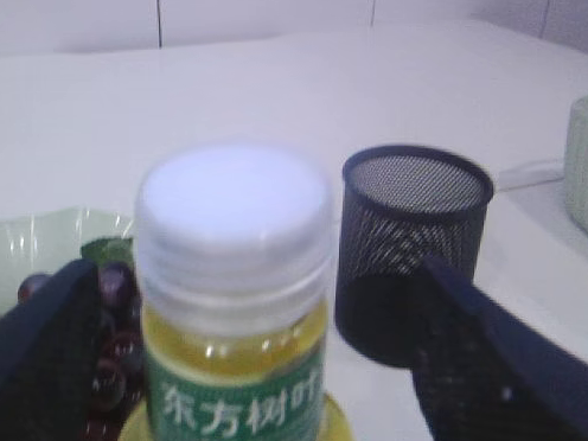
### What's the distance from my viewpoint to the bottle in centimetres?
Roughly 9.8 cm from the viewpoint.

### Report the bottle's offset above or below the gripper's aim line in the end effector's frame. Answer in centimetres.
I'd say 2.6 cm up.

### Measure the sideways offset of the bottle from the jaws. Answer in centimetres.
Maybe 0.4 cm to the left.

